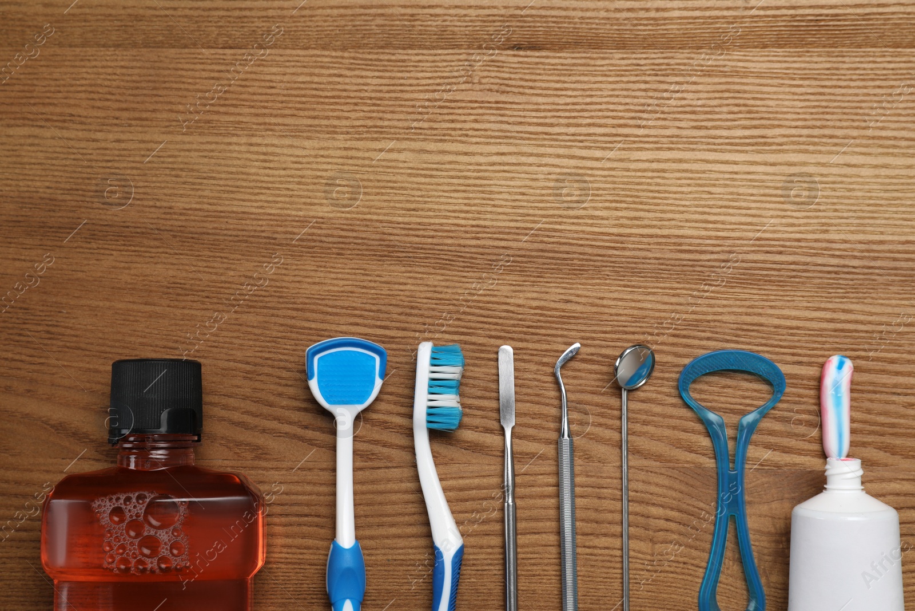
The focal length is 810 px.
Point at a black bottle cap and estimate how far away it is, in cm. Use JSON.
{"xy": [155, 398], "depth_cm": 30.1}
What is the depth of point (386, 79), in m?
0.34
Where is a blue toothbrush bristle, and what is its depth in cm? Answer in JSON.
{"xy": [444, 387], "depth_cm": 32.2}
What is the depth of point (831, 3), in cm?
33.9
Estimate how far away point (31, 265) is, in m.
0.34
